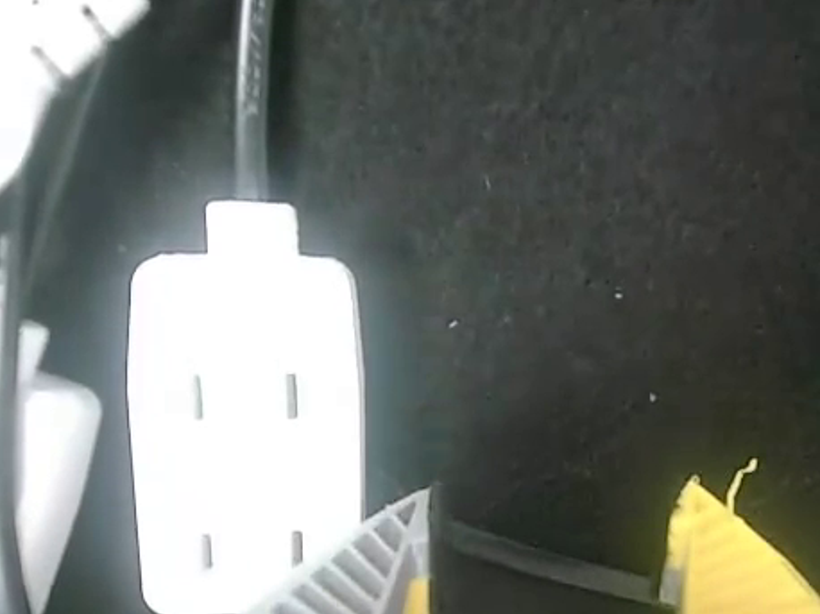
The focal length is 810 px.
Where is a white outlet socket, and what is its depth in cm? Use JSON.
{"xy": [244, 416], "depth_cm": 11.9}
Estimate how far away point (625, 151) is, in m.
0.14
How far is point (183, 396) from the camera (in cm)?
11.8
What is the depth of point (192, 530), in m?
0.12
